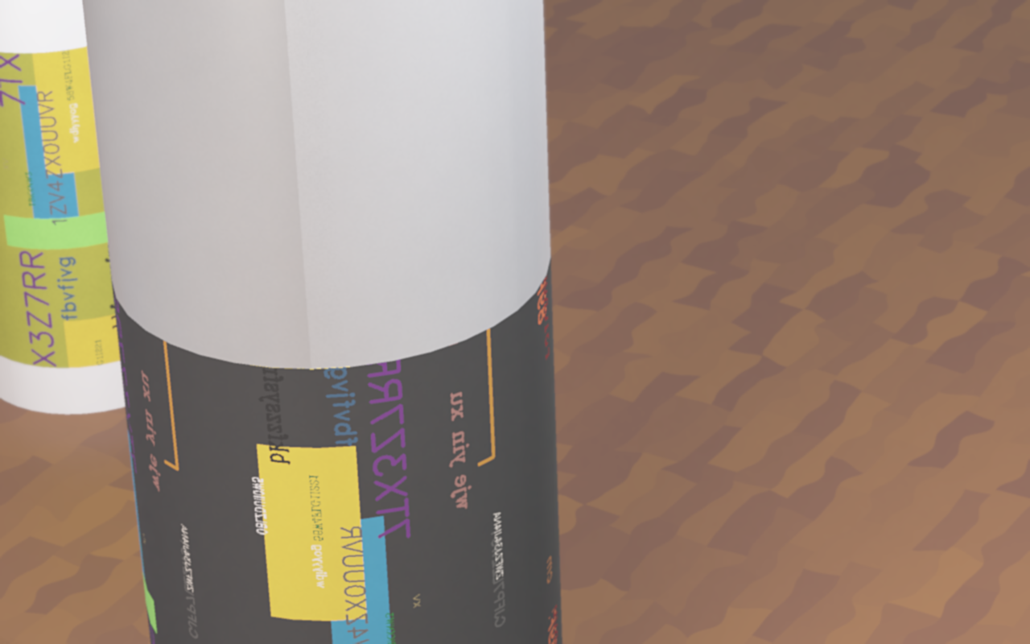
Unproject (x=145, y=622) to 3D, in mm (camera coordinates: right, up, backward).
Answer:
(-94, -76, -787)

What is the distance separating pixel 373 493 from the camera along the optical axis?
1.968ft

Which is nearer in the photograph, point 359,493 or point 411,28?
point 411,28

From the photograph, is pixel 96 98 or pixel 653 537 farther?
pixel 653 537

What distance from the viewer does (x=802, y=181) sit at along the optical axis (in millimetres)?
994

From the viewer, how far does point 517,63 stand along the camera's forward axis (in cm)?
58.1

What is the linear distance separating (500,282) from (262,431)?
0.176 feet

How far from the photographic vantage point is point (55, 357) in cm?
87.1

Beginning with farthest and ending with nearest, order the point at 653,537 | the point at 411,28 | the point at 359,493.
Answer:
1. the point at 653,537
2. the point at 359,493
3. the point at 411,28

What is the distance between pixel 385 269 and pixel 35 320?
0.31 metres

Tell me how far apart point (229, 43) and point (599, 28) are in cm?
56.0

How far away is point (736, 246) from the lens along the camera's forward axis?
956mm

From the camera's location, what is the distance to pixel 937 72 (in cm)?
106.4

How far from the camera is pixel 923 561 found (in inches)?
31.51

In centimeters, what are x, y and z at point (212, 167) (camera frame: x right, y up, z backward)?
(-5.5, 2.8, -56.9)

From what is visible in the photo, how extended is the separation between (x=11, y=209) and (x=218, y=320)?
0.28 m

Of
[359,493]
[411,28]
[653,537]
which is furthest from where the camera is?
[653,537]

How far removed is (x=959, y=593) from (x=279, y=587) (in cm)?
23.8

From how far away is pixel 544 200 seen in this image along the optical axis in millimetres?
608

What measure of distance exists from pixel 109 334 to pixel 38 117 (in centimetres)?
7.0

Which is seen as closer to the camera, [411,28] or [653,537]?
[411,28]

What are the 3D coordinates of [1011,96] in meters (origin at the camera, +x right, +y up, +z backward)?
(0.167, 0.076, -1.045)

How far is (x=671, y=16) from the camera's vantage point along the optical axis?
1.11 metres
